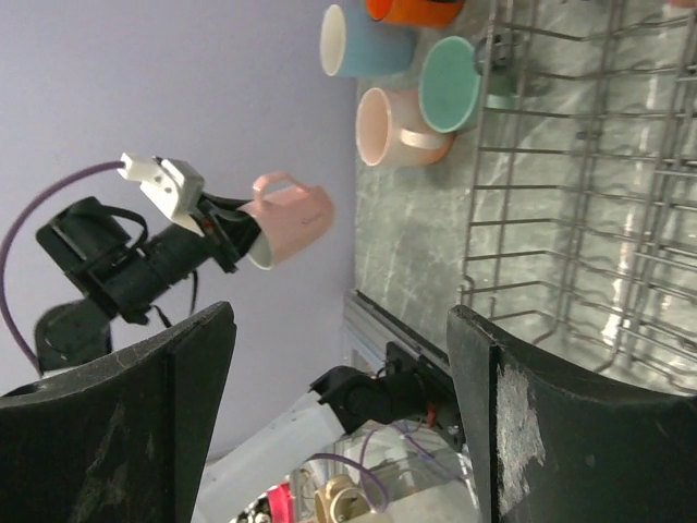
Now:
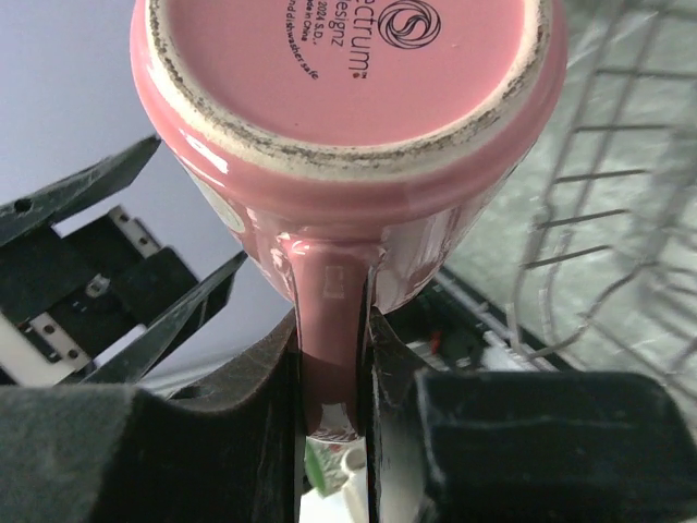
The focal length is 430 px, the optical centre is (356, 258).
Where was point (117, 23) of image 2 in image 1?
hidden
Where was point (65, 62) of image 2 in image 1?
[140, 201]
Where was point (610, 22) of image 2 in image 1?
[509, 153]
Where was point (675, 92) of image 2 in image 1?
[553, 195]
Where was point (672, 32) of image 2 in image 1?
[543, 158]
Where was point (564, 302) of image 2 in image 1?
hidden
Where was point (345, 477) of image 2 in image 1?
out of view
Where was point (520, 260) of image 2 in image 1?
hidden
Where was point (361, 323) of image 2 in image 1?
moved
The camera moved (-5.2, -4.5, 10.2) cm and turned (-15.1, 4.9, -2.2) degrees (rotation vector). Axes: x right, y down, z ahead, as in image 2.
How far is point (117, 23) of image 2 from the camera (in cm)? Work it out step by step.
Match in image 1: hidden, so can't triangulate
Depth ≈ 49.3 cm
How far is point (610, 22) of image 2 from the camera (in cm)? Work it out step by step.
Match in image 1: (509, 153)
Lens distortion: small
Without the rotation = (509, 153) rotated by (15.1, -4.9, 2.2) degrees = (489, 33)
Disparity in x = 489 − 610 = -121 px
Pixels from centre = 489 − 356 = 133 px
Depth = (focal length × move right − pixels from centre × move ahead) ÷ disparity = (430 × (-5.2) − 133 × 10.2) ÷ (-121) = (-2236 − 1356.6) ÷ (-121) = -3592.6 ÷ (-121) = 29.7 cm
